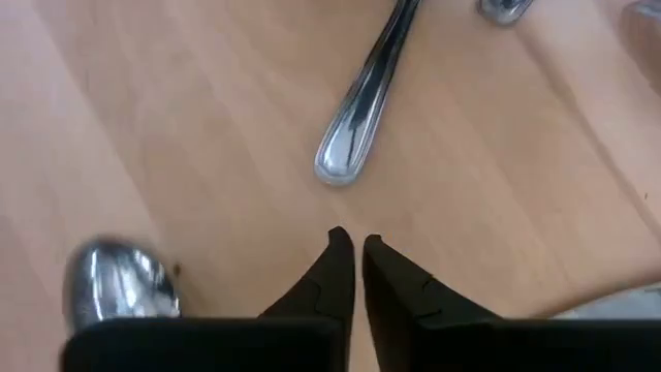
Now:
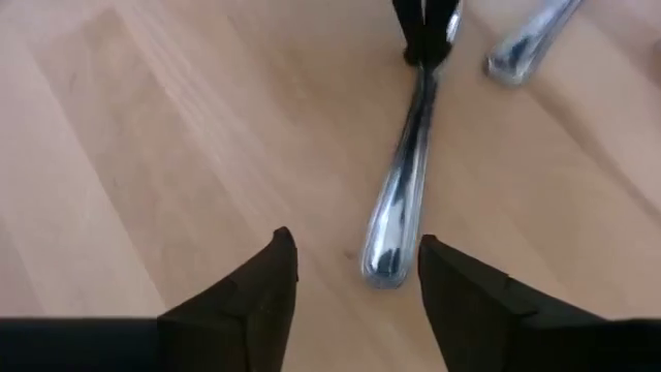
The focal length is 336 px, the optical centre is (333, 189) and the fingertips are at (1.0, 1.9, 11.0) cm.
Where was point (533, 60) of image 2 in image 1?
[523, 2]
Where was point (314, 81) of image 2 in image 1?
out of view
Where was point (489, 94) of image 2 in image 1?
[476, 27]
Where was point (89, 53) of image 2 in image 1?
out of view
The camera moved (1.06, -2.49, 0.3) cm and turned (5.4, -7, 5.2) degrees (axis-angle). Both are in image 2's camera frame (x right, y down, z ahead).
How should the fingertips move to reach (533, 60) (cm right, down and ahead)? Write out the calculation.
In image 1: (523, 2)
Lens distortion: small
Corrected for the turn = (523, 2) rotated by (-5.4, 7, -5.2) degrees = (552, 11)
Disparity in y = 11 - 60 = -49 px
Pixels from centre = 11 - 189 = -178 px
Depth = (focal length · move down - pixels from centre · move ahead) / disparity = (336 · (-2.49) - (-178) · 0.3) / (-49) = (-836.64 - (-53.4)) / (-49) = -783.24 / (-49) = 16.0 cm
Right of the camera = (x - centre x) · depth / focal length = (533 - 333) · 16.0 / 336 = 9.5 cm
Down from the camera = (y - centre y) · depth / focal length = (60 - 189) · 16.0 / 336 = -6.1 cm
From the fingertips = (right, down, depth) - fingertips = (9.5, -6.1, 16.0) - (1.0, 1.9, 11.0) = (8.5, -8.0, 5.0) cm
Would the fingertips close on that exact spot? no
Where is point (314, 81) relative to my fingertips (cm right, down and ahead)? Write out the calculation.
In image 1: out of view, so can't triangulate
Depth by eye ≈ 15.7 cm
Right of the camera = (x - centre x) · depth / focal length = (314 - 333) · 15.7 / 336 = -0.9 cm
Down from the camera = (y - centre y) · depth / focal length = (81 - 189) · 15.7 / 336 = -5.0 cm
From the fingertips = (right, down, depth) - fingertips = (-0.9, -5.0, 15.7) - (1.0, 1.9, 11.0) = (-1.9, -6.9, 4.7) cm
Would the fingertips close on that exact spot? no
